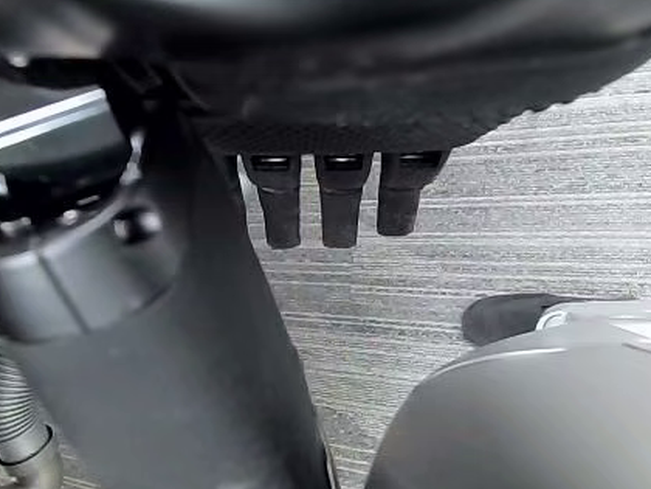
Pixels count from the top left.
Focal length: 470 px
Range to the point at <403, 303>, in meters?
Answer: 0.623 m.
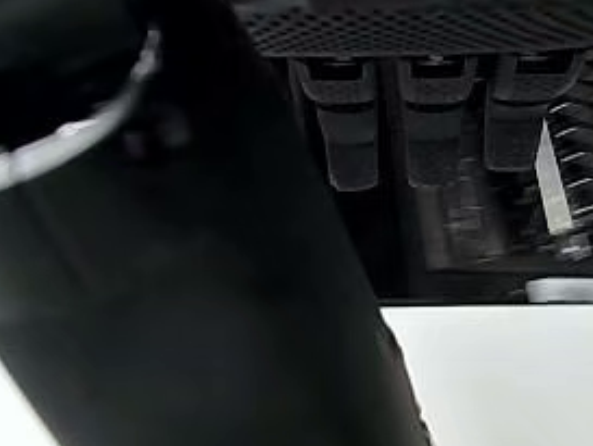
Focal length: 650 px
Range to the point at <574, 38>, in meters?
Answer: 0.075 m.
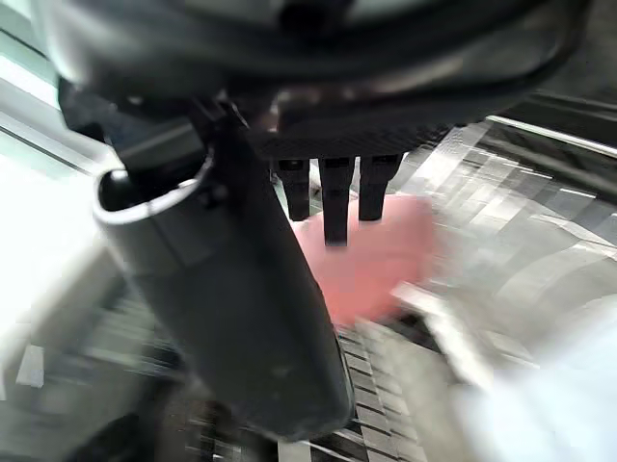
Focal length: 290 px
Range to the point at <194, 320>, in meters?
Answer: 0.054 m.
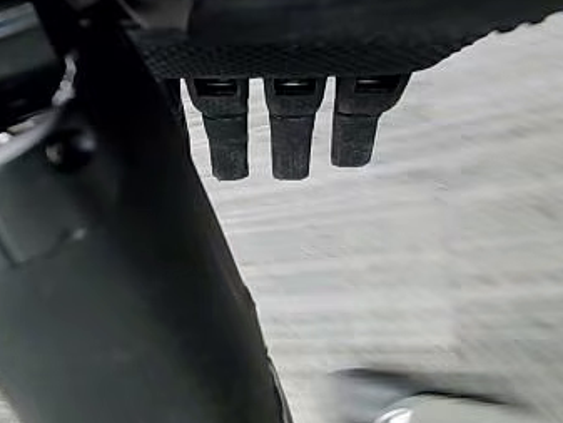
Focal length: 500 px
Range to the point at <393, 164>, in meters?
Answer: 0.647 m.
